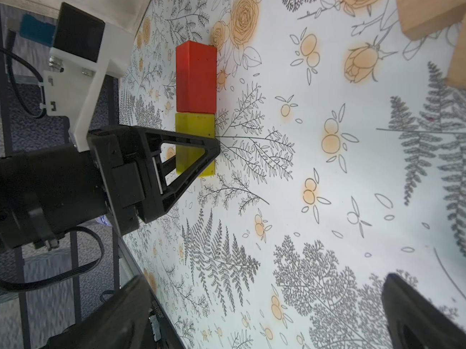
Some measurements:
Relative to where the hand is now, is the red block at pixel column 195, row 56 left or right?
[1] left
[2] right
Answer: [1]
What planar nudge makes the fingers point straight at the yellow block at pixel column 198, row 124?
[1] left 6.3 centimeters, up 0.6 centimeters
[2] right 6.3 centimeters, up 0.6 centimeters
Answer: [1]
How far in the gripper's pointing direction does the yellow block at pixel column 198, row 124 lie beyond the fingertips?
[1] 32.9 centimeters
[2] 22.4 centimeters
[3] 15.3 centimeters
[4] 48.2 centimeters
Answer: [3]
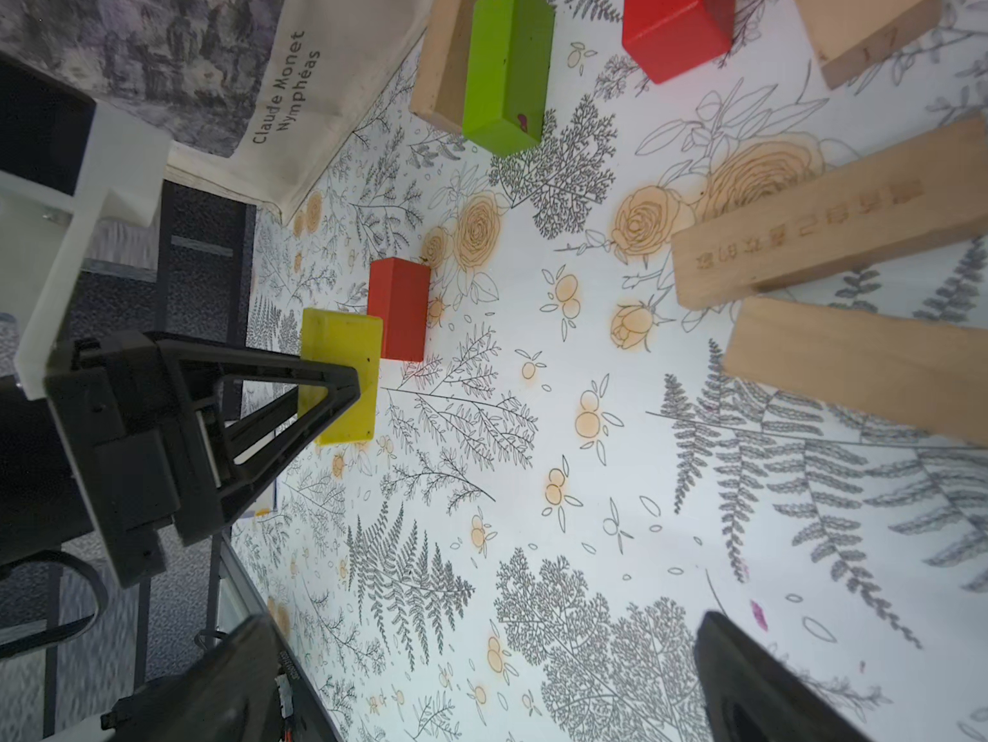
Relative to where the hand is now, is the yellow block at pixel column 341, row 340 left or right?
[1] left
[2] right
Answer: [1]
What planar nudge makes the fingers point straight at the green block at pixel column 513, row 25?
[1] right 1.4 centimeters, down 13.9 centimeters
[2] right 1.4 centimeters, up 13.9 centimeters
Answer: [2]
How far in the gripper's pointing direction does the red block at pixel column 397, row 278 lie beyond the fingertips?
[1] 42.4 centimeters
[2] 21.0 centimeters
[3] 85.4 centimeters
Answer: [2]
